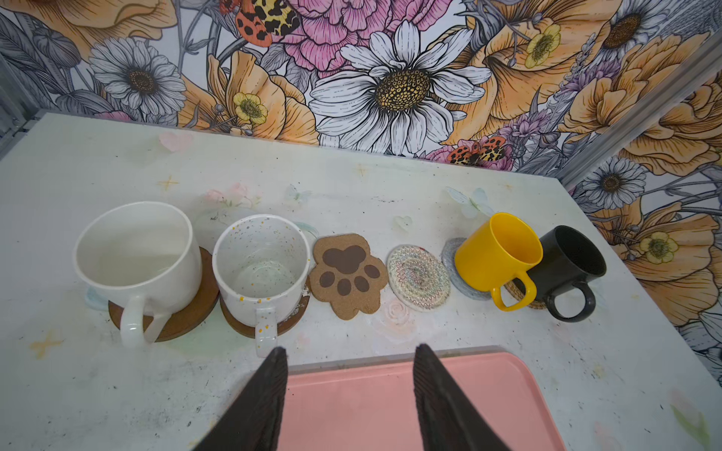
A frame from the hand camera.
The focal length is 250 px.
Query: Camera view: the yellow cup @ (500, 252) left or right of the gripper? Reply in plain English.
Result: With respect to the fingers, the yellow cup @ (500, 252) is located on the right.
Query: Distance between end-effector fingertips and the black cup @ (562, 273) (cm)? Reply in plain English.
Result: The Euclidean distance from the gripper fingertips to the black cup @ (562, 273) is 41.5 cm.
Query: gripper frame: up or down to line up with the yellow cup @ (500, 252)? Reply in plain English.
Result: To aim directly at the yellow cup @ (500, 252), the end effector must shift, in its own frame, down.
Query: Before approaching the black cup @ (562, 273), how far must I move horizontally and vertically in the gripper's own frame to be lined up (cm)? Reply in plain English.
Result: In the gripper frame, pointing the fingers straight at the black cup @ (562, 273) calls for a shift of 31.2 cm to the right and 14.7 cm down.
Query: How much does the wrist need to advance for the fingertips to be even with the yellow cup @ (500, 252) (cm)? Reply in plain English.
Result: Measured along the approach axis, the fingertips are short of the yellow cup @ (500, 252) by 21.8 cm.
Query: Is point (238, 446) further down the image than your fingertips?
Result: Yes.
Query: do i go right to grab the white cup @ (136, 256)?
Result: No.
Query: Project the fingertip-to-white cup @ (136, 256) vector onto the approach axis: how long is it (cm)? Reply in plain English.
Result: In the gripper's forward direction, the gap from the tips to the white cup @ (136, 256) measures 15.6 cm.
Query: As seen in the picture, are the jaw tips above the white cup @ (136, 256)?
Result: No.
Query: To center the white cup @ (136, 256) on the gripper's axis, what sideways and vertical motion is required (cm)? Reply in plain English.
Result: To center the white cup @ (136, 256) on the tool axis, the gripper moves 21.7 cm to the left and 6.1 cm down.
